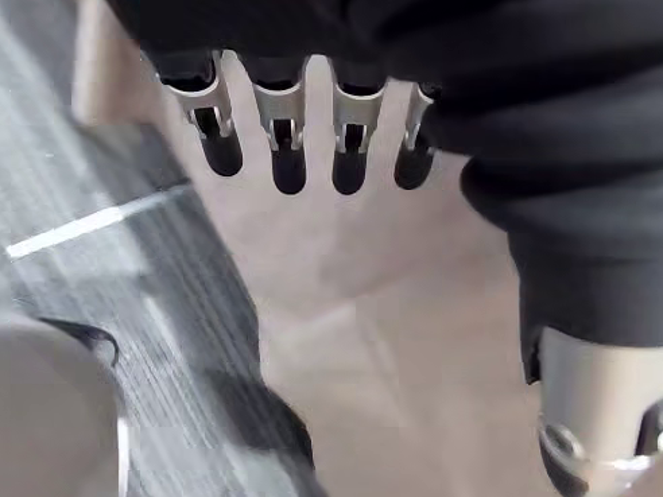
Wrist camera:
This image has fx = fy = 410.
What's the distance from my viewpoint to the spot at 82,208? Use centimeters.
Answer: 57.9 centimeters
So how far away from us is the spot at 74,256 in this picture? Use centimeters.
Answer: 56.6 centimeters
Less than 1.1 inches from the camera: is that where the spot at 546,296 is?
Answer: nope
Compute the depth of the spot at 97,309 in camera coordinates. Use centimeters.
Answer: 56.4 centimeters
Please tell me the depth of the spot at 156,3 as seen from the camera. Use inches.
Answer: 3.0 inches
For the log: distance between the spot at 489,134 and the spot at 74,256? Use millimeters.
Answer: 623 millimeters
